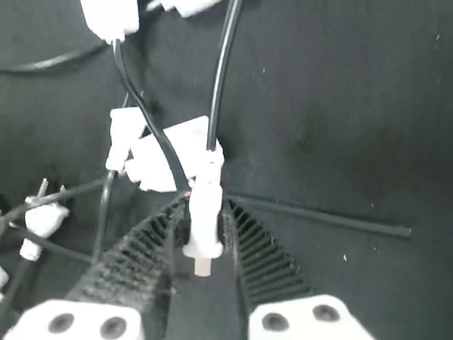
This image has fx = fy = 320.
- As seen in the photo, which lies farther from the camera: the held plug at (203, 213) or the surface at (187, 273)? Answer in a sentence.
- Comparing how far the held plug at (203, 213) and the surface at (187, 273) are from the camera, the farther is the surface at (187, 273).
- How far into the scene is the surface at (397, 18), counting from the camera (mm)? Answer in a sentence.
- The range from the camera to the surface at (397, 18) is 198 mm.
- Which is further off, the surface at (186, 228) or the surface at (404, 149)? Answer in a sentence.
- Of the surface at (186, 228) and the surface at (404, 149), the one with the larger depth is the surface at (404, 149).
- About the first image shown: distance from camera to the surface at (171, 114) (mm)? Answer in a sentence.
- The range from the camera to the surface at (171, 114) is 209 mm.
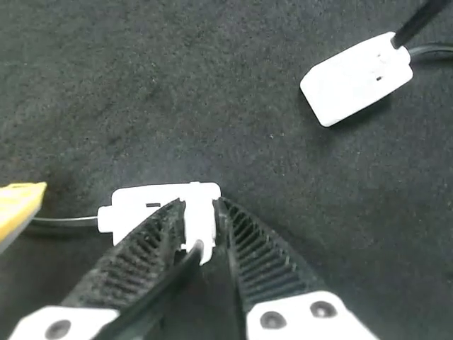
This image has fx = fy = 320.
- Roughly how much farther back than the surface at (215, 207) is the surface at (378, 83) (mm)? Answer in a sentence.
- Seen from the camera, the surface at (378, 83) lies further off than the surface at (215, 207) by about 28 mm.
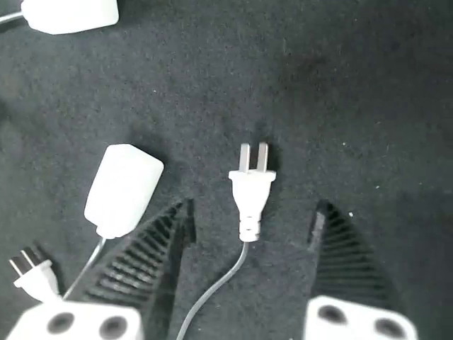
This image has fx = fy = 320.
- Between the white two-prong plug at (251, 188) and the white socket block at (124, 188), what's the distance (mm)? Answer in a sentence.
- A string stretched from the white two-prong plug at (251, 188) to the white socket block at (124, 188) would measure 71 mm.
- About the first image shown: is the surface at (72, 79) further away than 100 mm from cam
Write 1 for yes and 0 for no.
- 1
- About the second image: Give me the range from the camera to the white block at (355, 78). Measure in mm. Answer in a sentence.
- Seen from the camera, the white block at (355, 78) lies at a depth of 149 mm.
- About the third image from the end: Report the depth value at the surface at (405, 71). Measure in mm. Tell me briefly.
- The surface at (405, 71) is at a depth of 198 mm.
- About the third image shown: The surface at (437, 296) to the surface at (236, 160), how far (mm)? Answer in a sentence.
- The surface at (236, 160) lies at a distance from the surface at (437, 296) of about 128 mm.
